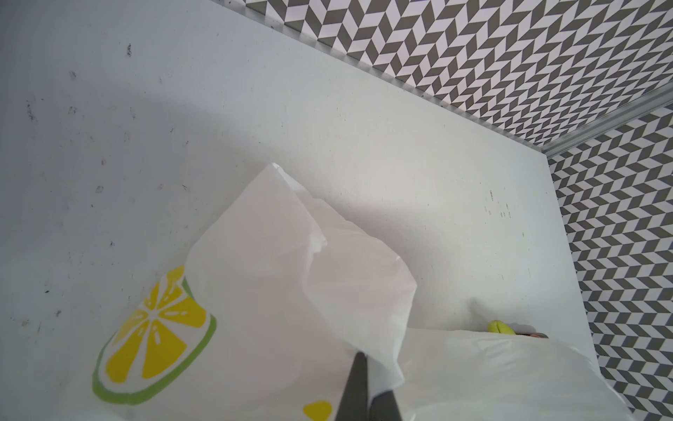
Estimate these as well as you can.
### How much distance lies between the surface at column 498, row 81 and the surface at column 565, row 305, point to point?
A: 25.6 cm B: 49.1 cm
B

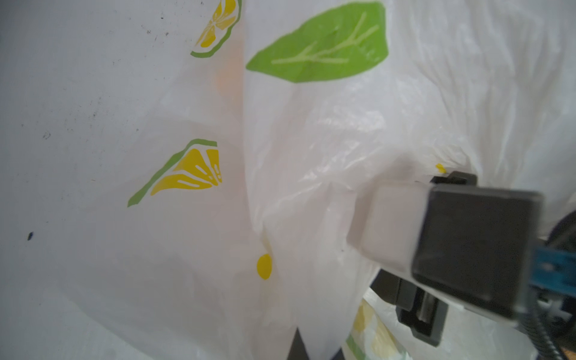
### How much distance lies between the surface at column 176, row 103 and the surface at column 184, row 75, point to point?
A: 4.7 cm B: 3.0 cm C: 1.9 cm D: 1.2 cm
B

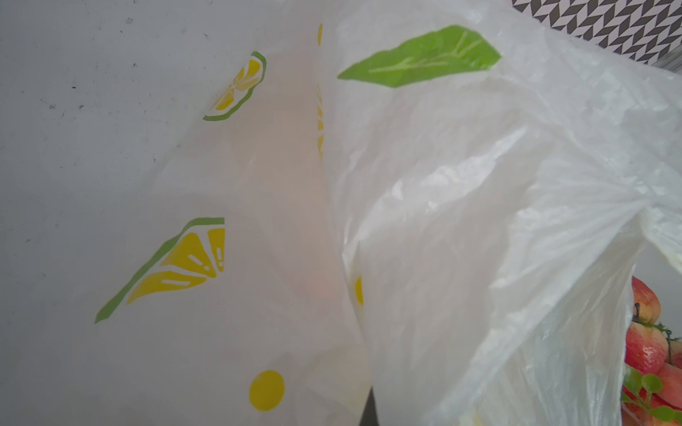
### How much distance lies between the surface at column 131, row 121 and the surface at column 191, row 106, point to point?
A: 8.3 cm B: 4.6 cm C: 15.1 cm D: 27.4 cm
B

